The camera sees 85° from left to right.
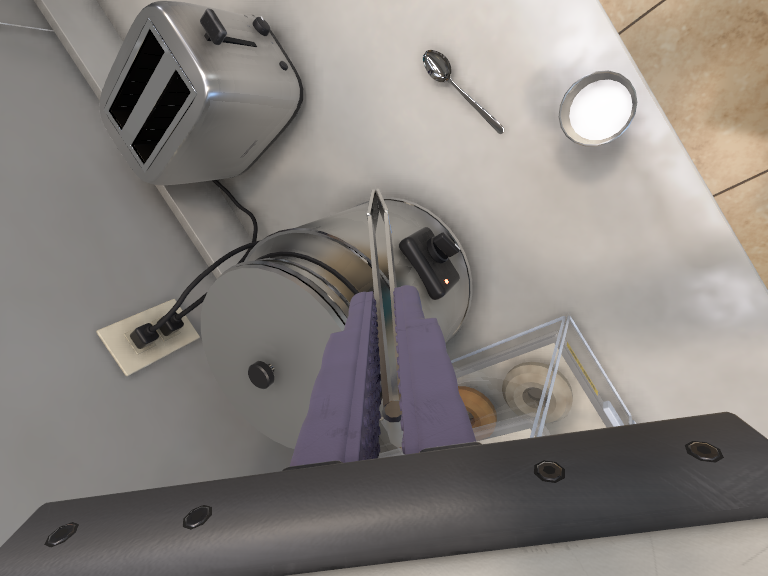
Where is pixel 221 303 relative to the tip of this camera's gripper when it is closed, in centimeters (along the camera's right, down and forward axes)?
(-17.1, 0.4, 22.6)

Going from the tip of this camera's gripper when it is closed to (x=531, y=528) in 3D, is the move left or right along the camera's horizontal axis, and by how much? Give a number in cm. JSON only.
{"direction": "right", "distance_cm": 1.9}

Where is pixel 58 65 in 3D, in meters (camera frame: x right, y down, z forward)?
(-0.524, -0.358, 0.672)

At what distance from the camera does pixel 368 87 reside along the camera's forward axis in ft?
1.899

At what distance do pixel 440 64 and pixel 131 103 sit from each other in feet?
1.435

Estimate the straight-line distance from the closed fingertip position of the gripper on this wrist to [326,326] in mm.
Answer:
178

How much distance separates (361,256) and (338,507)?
36.2 cm

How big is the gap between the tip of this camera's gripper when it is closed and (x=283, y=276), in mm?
198

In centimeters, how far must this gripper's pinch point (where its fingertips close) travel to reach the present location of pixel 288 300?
20.0

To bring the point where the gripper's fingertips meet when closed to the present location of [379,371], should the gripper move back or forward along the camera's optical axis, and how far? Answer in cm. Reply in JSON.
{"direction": "back", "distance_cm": 3.5}

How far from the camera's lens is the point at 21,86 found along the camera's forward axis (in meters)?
0.614

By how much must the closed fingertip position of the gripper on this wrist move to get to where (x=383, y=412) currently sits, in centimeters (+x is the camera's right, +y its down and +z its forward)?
(-0.2, 3.4, -5.5)

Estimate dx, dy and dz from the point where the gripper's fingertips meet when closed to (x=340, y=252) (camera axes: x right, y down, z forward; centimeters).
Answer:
(-4.6, -4.8, 21.8)

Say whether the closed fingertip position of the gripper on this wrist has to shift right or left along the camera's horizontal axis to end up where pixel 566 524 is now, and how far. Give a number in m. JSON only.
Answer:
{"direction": "right", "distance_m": 0.023}

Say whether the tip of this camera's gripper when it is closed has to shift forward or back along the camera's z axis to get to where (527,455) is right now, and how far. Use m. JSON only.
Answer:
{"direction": "back", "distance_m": 0.137}

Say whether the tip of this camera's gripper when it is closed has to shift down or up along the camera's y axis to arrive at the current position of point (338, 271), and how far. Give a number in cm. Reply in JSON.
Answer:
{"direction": "up", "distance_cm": 2.8}

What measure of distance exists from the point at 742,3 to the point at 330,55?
3.623 feet

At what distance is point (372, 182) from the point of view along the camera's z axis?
0.626 metres

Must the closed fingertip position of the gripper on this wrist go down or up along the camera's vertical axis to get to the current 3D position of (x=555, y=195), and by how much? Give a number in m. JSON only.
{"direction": "up", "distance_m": 0.126}

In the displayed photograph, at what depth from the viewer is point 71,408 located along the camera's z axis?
0.495 m
